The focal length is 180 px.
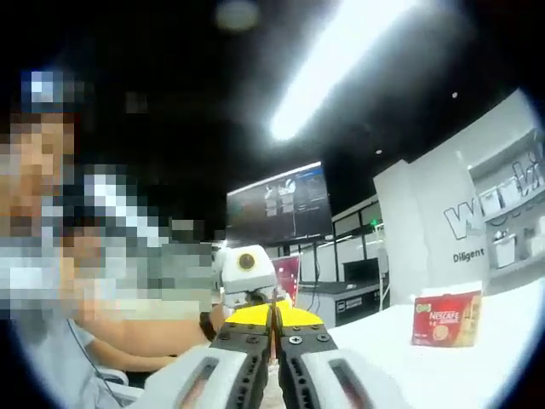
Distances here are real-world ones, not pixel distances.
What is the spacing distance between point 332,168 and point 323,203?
7.413 ft

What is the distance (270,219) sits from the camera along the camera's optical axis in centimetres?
87.1

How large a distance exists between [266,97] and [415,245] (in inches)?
106.47

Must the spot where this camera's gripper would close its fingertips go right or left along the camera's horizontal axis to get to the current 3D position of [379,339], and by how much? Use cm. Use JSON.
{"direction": "right", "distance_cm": 38.6}

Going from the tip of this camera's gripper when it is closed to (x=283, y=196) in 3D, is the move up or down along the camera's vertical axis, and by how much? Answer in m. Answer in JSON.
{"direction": "up", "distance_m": 0.167}

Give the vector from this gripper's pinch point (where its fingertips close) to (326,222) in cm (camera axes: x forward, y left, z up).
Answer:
(58.4, -20.0, 4.3)

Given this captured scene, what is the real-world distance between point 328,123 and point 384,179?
4.821ft

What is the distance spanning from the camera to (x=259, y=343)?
67 millimetres

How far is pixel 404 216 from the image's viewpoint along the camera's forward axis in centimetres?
219.8

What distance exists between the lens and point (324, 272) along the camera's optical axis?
460.8cm

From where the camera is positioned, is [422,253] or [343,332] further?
[422,253]

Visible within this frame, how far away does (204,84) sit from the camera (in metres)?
1.33

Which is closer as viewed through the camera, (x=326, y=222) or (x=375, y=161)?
(x=326, y=222)

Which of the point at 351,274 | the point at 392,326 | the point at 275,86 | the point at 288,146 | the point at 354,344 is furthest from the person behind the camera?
the point at 351,274

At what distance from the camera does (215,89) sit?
1.42 metres

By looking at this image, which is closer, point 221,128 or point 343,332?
point 343,332

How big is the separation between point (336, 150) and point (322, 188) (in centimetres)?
190.5

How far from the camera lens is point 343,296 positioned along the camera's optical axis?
2.09 metres

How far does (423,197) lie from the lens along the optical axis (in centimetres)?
203.6

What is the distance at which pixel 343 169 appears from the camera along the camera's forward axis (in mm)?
2741

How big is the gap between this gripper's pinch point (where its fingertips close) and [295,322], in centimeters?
3.9

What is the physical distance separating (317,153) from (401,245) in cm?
187.3

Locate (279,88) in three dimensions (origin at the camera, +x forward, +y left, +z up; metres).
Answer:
(1.442, -0.052, 1.311)

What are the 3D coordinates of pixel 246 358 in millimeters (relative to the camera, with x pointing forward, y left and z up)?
(54, 11, -54)

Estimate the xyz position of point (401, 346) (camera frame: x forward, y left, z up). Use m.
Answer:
(0.368, -0.420, -0.418)

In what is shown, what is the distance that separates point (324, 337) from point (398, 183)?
3.05 metres

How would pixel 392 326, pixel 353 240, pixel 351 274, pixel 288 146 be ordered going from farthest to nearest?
pixel 353 240, pixel 351 274, pixel 288 146, pixel 392 326
